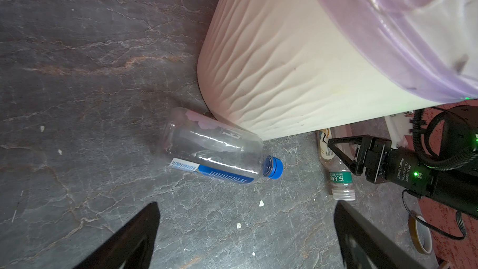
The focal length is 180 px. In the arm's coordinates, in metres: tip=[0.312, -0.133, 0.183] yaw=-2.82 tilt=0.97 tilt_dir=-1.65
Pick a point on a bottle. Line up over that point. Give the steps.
Bottle: at (202, 145)
Going straight down, the gripper lands at: (178, 199)
Error right in the picture ≈ 0.006 m
Error up in the picture ≈ 0.055 m
Picture right, in the arm's axes = (cos(yaw), sin(yaw)) = (cos(-2.82), sin(-2.82)) = (-0.949, -0.316)
Picture up, in the arm's axes = (-sin(yaw), cos(yaw)) = (0.316, -0.949)
Move = error right · picture right + error up · picture up = 0.006 · (-0.949, -0.316) + 0.055 · (0.316, -0.949) = (0.012, -0.054) m
Goal = tip + move = (0.312, -0.133) + (0.012, -0.054) = (0.324, -0.187) m
Distance to move = √(0.012² + (-0.054)²) = 0.055 m
Lined up already (within 0.02 m)? 0.055 ≥ 0.02, so no
